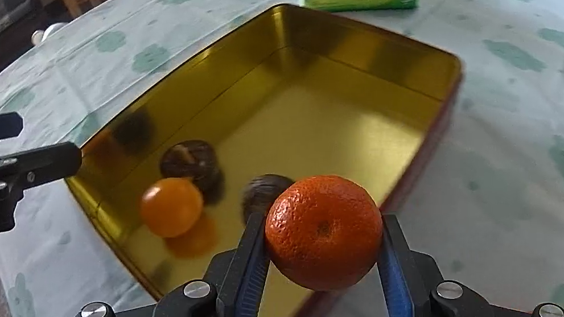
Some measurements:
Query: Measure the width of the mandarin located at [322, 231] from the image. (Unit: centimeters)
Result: It's about 3.7 cm across.
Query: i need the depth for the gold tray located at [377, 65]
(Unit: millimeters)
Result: The gold tray located at [377, 65] sits about 288 mm away.
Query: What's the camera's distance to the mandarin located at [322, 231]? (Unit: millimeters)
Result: The camera is 102 mm from the mandarin located at [322, 231].
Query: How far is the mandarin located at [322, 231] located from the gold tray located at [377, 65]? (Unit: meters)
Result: Around 0.210 m, point to point.
